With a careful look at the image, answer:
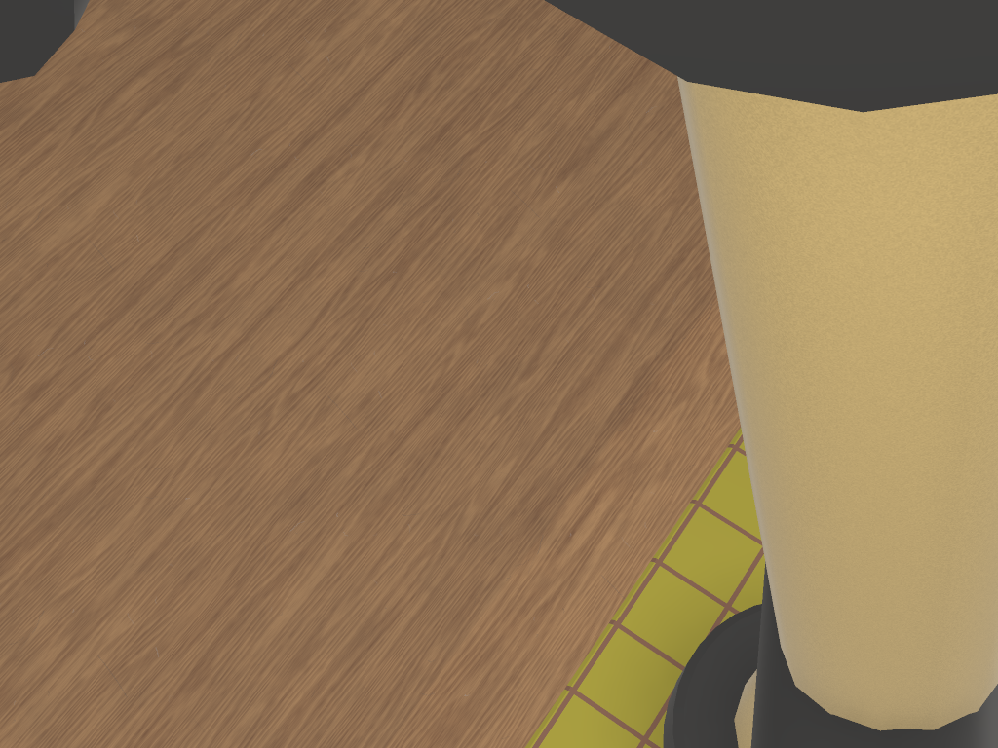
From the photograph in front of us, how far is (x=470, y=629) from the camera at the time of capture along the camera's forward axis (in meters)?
1.315

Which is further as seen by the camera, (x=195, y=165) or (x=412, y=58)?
(x=412, y=58)

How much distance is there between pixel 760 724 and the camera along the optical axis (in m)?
0.441

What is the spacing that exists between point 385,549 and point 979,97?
1.224 m

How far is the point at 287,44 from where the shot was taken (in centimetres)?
172.6

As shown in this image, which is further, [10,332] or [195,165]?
[195,165]

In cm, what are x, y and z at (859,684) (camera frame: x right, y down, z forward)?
(10.9, 9.4, 37.5)

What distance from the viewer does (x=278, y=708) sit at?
126.4 centimetres

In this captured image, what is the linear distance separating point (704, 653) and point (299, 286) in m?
1.047

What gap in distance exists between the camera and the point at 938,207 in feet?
0.617

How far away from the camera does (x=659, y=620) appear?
603 mm

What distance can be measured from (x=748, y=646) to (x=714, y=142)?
401mm

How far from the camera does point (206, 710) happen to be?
125.9 centimetres

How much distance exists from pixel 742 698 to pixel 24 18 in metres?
0.413

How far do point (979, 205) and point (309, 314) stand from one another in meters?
1.352

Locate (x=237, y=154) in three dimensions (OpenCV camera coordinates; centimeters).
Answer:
(-34.3, -28.8, 162.3)

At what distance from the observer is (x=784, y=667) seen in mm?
437

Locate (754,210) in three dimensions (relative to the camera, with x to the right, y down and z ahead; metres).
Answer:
(0.043, -0.027, 0.208)

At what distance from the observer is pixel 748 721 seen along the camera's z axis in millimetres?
522

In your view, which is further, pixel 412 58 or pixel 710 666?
pixel 412 58

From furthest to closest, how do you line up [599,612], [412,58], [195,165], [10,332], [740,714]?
1. [412,58]
2. [195,165]
3. [10,332]
4. [599,612]
5. [740,714]

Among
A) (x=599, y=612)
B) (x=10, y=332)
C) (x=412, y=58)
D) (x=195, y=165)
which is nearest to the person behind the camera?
(x=599, y=612)

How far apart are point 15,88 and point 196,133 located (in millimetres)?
259
